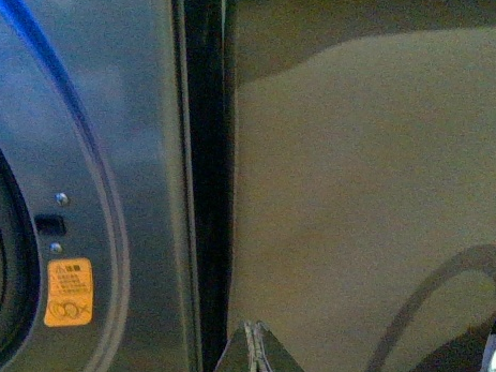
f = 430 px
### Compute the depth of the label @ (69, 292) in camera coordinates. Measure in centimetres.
31 centimetres

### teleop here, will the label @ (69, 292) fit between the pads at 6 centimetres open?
Yes

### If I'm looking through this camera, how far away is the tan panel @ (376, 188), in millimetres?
263 millimetres

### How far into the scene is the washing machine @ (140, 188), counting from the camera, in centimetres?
25 centimetres

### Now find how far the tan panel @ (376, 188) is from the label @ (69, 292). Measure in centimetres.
22 centimetres

